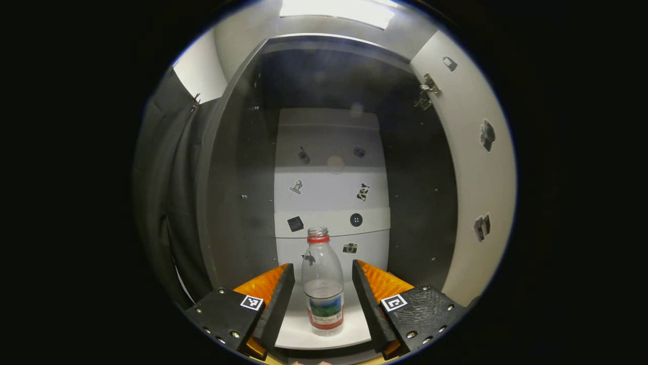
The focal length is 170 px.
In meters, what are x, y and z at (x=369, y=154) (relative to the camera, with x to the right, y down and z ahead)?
(0.158, -0.113, 0.514)

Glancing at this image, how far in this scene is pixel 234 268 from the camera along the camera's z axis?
0.15 metres

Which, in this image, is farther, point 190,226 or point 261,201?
point 190,226

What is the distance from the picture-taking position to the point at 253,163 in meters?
0.27

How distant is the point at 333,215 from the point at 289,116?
1.286 feet

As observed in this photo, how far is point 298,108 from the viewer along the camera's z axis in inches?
19.66

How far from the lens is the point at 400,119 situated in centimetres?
38.9

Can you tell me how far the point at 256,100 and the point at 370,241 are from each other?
0.52 m

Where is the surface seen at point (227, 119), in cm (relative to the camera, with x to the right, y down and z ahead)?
(-11.3, -8.6, 15.1)

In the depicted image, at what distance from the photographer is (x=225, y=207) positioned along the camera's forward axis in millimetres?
158

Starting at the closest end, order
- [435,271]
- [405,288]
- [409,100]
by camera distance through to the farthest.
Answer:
[405,288] → [435,271] → [409,100]

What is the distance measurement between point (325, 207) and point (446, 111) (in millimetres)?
421

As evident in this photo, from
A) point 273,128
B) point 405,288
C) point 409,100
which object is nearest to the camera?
point 405,288

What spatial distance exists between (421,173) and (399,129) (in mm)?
170

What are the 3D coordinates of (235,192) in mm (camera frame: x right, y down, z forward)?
(-115, 13, 190)

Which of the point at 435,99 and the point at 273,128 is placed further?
the point at 273,128

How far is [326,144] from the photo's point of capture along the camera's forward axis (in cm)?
50.0

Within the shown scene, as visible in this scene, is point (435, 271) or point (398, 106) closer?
point (435, 271)

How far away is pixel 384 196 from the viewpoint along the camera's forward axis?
491 millimetres

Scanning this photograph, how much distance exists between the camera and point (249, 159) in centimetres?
24.7

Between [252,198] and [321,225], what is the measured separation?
0.25 meters

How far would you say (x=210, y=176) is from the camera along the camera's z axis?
12.8cm

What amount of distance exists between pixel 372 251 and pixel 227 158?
490 mm
